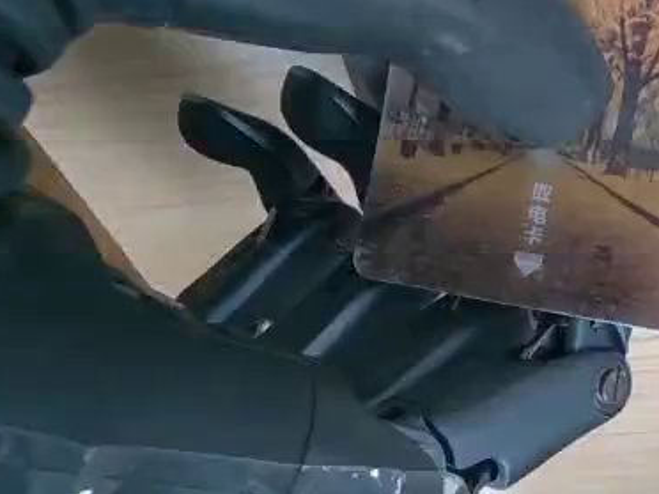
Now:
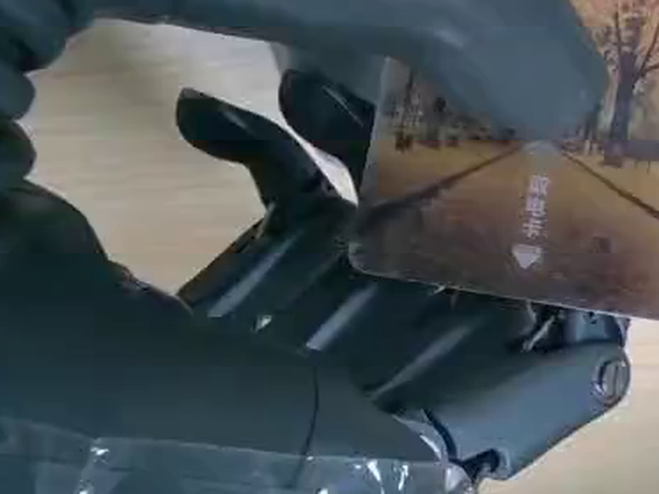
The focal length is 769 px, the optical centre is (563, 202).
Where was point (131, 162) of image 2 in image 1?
[195, 164]
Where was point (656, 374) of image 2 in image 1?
out of view
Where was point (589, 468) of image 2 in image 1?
out of view
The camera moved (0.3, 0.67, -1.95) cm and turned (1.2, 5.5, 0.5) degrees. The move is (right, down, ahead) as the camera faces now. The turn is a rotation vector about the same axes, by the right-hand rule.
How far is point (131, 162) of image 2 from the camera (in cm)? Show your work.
Match in image 1: (195, 164)
Lens distortion: small
With the camera's turn undone = (195, 164) rotated by (-1.2, -5.5, -0.5) degrees = (100, 182)
Parallax in x = 100 - 131 = -31 px
Pixels from centre = 100 - 563 = -463 px
Depth = (focal length · move right - pixels from centre · move ahead) / parallax = (769 · 0.3 - (-463) · (-1.95)) / (-31) = (230.7 - 902.85) / (-31) = -672.15 / (-31) = 21.7 cm
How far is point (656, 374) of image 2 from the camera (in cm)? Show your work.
Match in image 1: out of view, so can't triangulate
Estimated depth ≈ 27.3 cm
